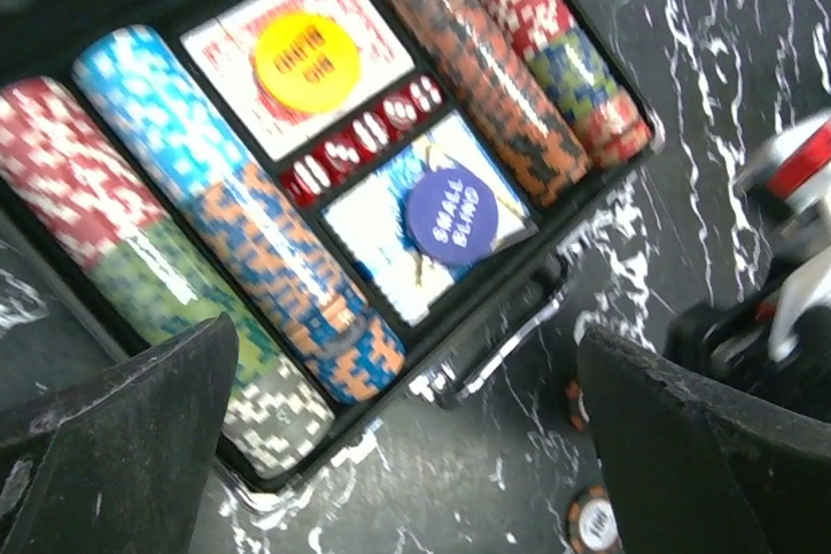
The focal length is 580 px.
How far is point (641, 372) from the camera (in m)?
0.109
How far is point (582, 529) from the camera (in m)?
0.323
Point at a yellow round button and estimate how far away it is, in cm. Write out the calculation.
Position in the image: (306, 58)
Edges: (269, 24), (345, 100)
Apparent span = sqrt((345 - 269)^2 + (100 - 24)^2) = 107 px
Actual span: about 4.7 cm
Distance = focal length * actual span / apparent span = 580 * 4.7 / 107 = 25.5 cm
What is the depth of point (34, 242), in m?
0.221
